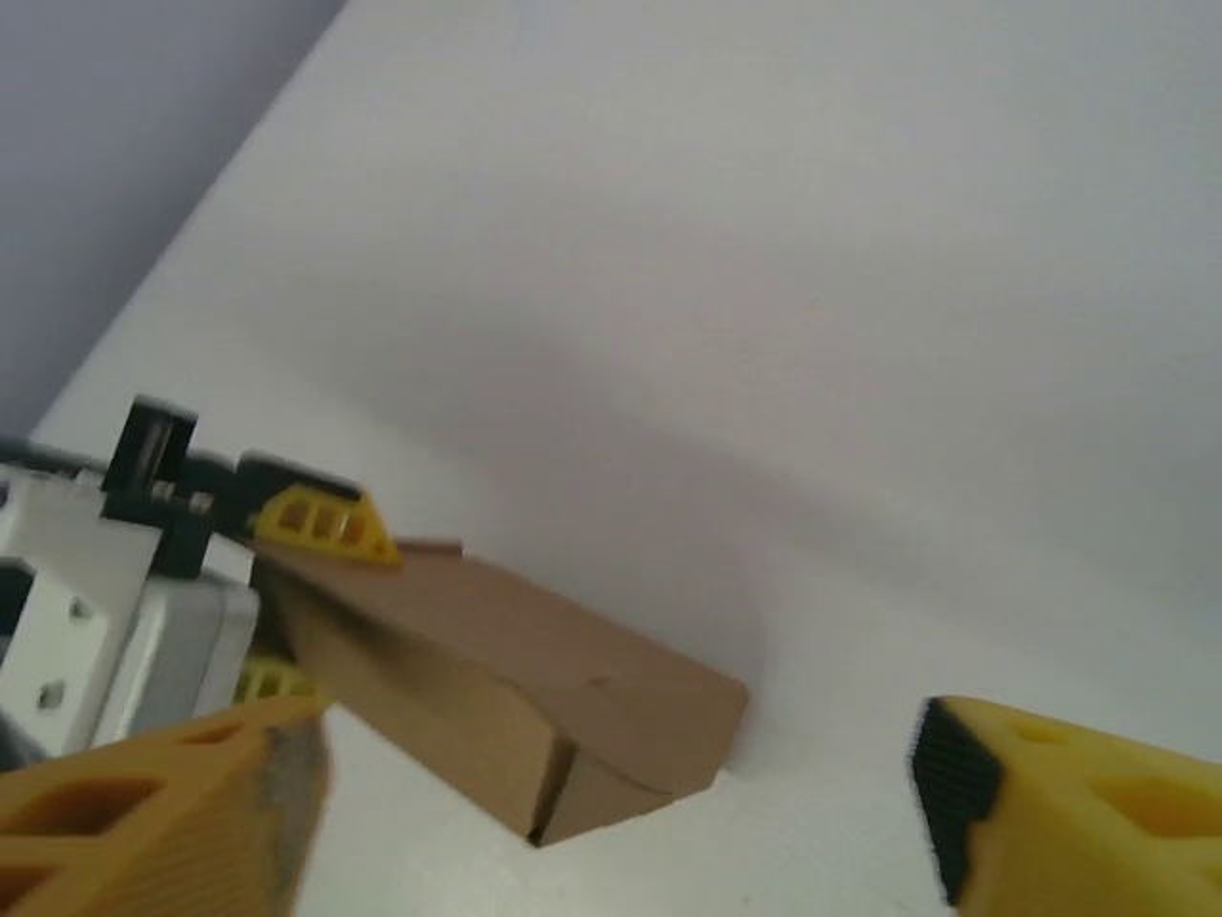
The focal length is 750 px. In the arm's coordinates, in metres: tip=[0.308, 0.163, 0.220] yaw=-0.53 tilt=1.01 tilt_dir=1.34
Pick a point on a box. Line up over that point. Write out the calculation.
Box: pixel (516, 698)
Spot straight below the gripper: (874, 810)
Offset right in the picture ~ -0.064 m
Offset up in the picture ~ 0.022 m
Picture right, in the arm's axes = (cos(yaw), sin(yaw)) = (cos(-0.53), sin(-0.53)) = (0.863, -0.506)
Picture up, in the arm's axes = (-sin(yaw), cos(yaw)) = (0.506, 0.863)
Move = offset right * picture right + offset up * picture up = -0.064 * (0.863, -0.506) + 0.022 * (0.506, 0.863) = (-0.044, 0.051) m
New position = tip + move = (0.308, 0.163) + (-0.044, 0.051) = (0.264, 0.214) m
Length of the move = sqrt((-0.044)**2 + 0.051**2) = 0.067 m
Lined up to begin with (within 0.02 m)? 0.067 >= 0.02, so no
